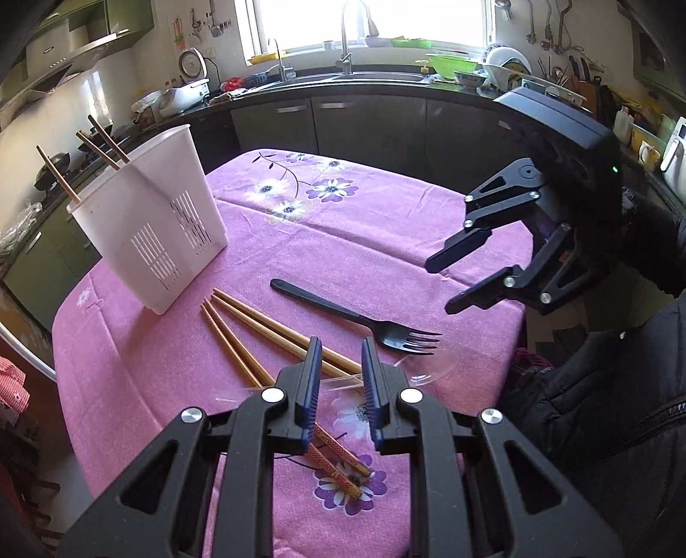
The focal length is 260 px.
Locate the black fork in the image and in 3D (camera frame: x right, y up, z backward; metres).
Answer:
(356, 318), at (0.013, -0.031, -0.222)

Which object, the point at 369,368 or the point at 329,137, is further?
the point at 329,137

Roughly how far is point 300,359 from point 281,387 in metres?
0.12

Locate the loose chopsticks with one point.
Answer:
(259, 328)

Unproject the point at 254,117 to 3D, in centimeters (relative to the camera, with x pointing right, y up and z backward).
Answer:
(-35.1, 67.2, -89.3)

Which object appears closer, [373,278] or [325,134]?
[373,278]

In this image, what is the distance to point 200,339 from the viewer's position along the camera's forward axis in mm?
223

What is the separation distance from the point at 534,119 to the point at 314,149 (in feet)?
3.14

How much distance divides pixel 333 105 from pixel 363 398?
0.91 meters

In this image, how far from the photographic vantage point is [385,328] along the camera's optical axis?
21.4cm

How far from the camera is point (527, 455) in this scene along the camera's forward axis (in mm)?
46

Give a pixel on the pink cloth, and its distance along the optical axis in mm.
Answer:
[386, 241], 285 mm

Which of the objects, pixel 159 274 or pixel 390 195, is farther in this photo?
pixel 390 195

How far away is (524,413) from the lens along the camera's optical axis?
8.51 inches

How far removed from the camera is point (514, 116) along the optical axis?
0.12 m

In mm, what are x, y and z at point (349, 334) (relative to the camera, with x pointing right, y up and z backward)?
(8, -44, -217)

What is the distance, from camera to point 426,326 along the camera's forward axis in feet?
0.70

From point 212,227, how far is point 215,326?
121mm

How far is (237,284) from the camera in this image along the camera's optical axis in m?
0.26

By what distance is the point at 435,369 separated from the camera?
188 millimetres

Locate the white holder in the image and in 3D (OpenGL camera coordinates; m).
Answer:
(149, 228), at (-0.181, 0.051, -0.200)
